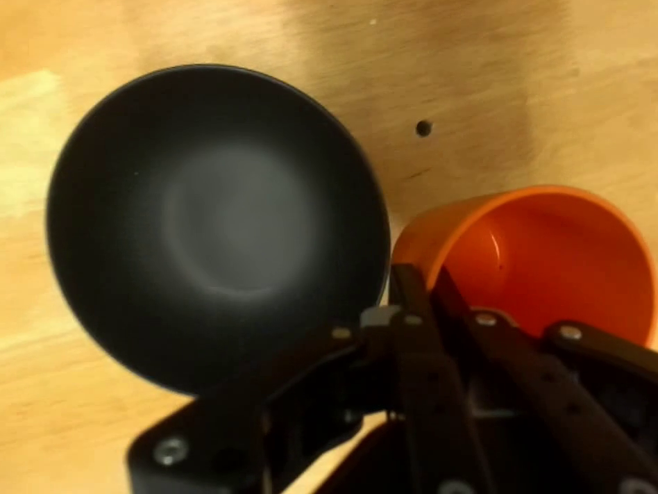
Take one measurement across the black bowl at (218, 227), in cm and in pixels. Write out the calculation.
Physical span ≈ 17.3 cm
Edge pixels: (61, 286), (358, 147)
Span in the image = sqrt((358 - 61)^2 + (286 - 147)^2) = 328 px
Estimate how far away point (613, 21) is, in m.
0.280
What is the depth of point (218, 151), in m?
0.304
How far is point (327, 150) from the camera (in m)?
0.291
